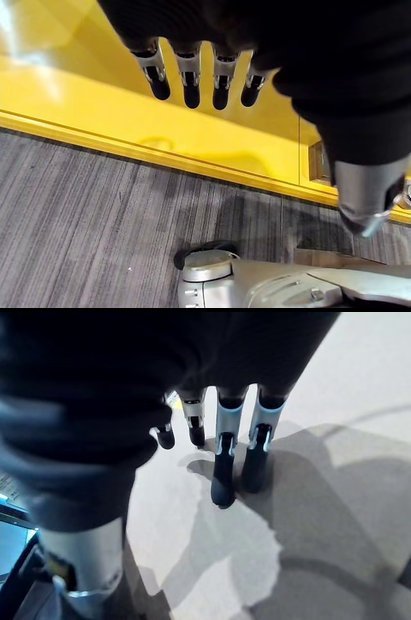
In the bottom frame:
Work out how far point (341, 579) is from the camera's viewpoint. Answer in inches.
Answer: 3.4 inches
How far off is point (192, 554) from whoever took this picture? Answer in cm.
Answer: 13.0 centimetres
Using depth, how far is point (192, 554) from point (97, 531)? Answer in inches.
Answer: 3.0 inches
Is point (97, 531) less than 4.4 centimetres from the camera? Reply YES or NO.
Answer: NO
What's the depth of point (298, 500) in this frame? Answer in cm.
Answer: 11.0 centimetres
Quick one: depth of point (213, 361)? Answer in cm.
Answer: 6.8 centimetres
